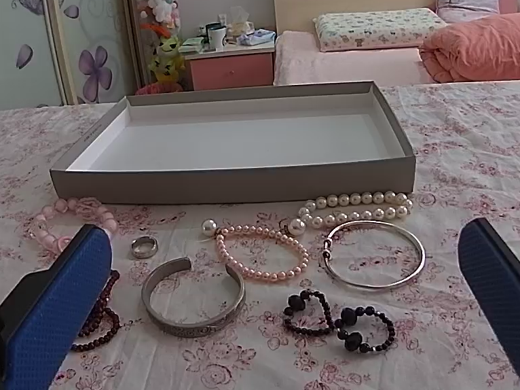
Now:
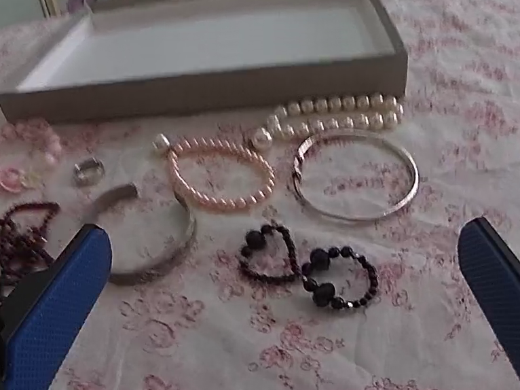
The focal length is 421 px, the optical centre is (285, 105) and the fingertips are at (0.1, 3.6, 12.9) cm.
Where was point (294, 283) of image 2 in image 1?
[329, 335]
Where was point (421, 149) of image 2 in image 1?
[427, 234]
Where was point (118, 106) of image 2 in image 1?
[164, 192]
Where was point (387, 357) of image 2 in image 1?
[404, 386]
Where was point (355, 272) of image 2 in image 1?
[377, 326]
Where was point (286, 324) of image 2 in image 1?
[323, 364]
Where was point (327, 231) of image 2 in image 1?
[353, 297]
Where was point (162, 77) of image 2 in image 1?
[210, 172]
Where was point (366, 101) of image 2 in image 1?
[381, 197]
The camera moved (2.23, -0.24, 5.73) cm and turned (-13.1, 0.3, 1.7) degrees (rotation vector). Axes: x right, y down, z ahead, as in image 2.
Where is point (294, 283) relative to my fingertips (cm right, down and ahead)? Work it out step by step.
Match in image 1: (329, 335)
Lens distortion: too large to triangulate
Estimated depth ≈ 17.6 cm
Right of the camera ≈ 0.4 cm
Down from the camera ≈ 8.0 cm
Offset = (right, down, depth) - fingertips = (0.4, 8.0, 17.6) - (0.1, 3.6, 12.9) = (0.3, 4.4, 4.7) cm
Is that point where the fingertips would close? no
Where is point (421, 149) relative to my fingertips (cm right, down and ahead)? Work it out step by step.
Match in image 1: (427, 234)
Lens distortion: too large to triangulate
Estimated depth ≈ 24.1 cm
Right of the camera ≈ 8.2 cm
Down from the camera ≈ 2.6 cm
Offset = (right, down, depth) - fingertips = (8.2, 2.6, 24.1) - (0.1, 3.6, 12.9) = (8.1, -1.0, 11.2) cm
Is that point where the fingertips would close? no
